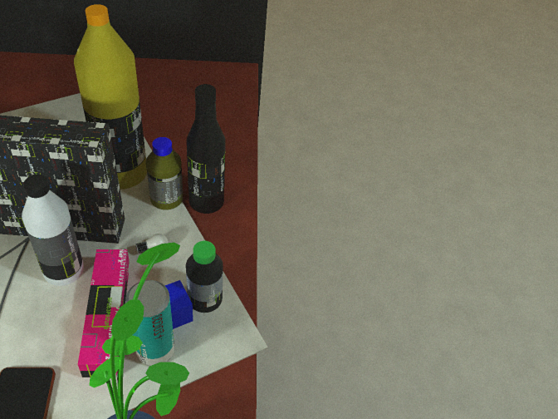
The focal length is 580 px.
[request] What's the range from the camera to the bulb located at column 151, row 243?
(a) 54cm (b) 89cm
[reply] b
[request] How far does the camera sit from the bottle located at column 164, row 175?
(a) 91cm (b) 63cm
[reply] a
[request] How far back from the lens is pixel column 209, row 135?
(a) 24cm (b) 13cm (c) 46cm (d) 86cm
[reply] d
[request] what is distance of pixel column 80, row 233 to the camera
(a) 48cm (b) 309cm (c) 166cm (d) 90cm
[reply] d
